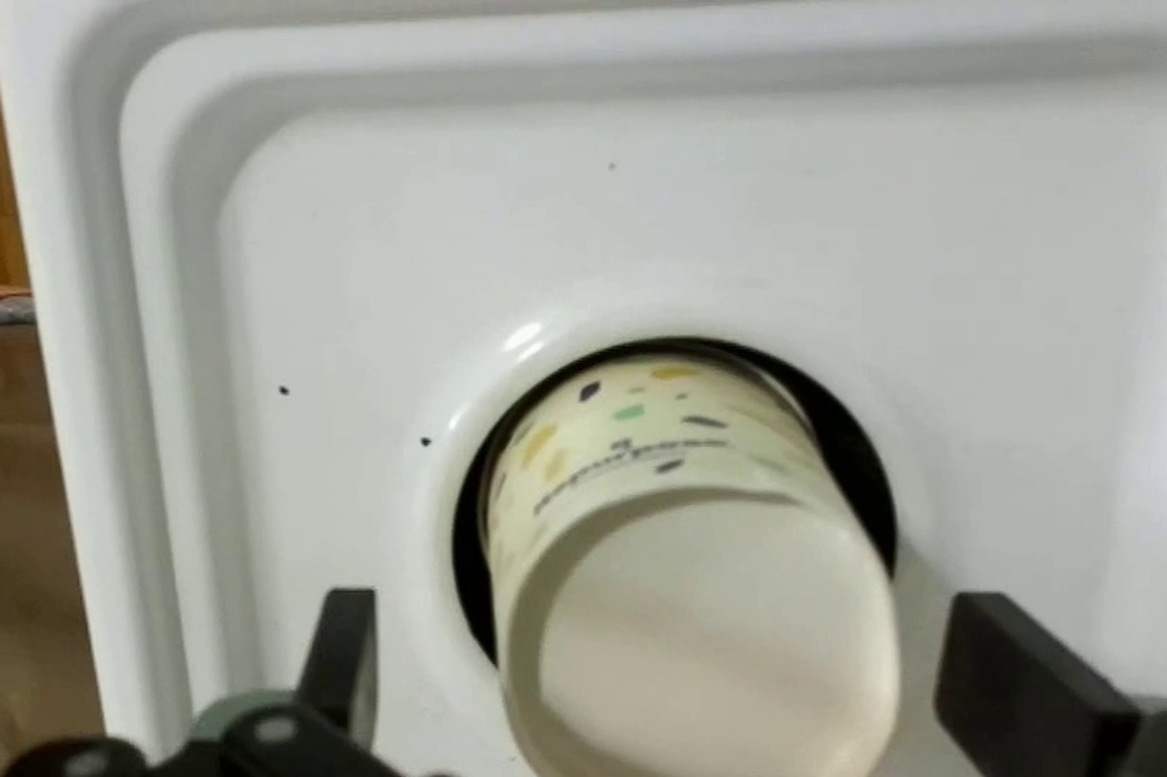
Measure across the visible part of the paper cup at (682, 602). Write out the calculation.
Physical size ≈ 5.7 cm
Edges: (497, 626), (886, 576)
Size in the image = √((886 − 497)² + (626 − 576)²) = 392 px
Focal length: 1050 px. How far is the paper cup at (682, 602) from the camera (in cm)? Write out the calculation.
Depth = focal length × physical size / size in the image = 1050 × 5.7 / 392 = 15.3 cm
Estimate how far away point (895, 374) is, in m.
0.22
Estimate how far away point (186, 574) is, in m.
0.24
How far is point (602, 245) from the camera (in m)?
0.22
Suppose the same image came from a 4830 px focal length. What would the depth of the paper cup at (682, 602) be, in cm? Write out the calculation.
Depth = focal length × physical size / size in the image = 4830 × 5.7 / 392 = 70.2 cm
